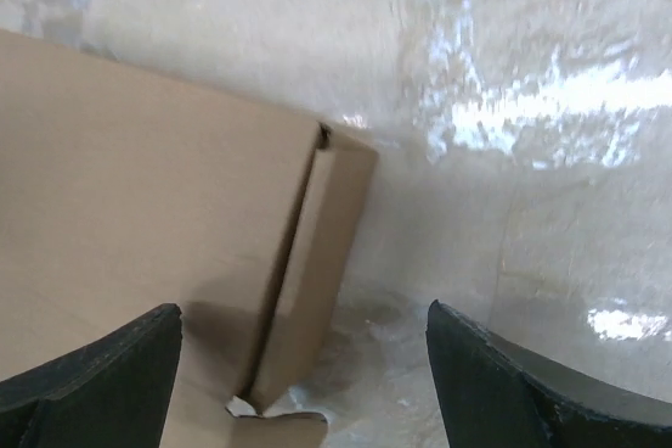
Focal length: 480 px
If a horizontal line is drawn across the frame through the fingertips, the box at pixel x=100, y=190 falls above it.
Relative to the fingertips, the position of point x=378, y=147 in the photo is higher.
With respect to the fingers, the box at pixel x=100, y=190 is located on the left.
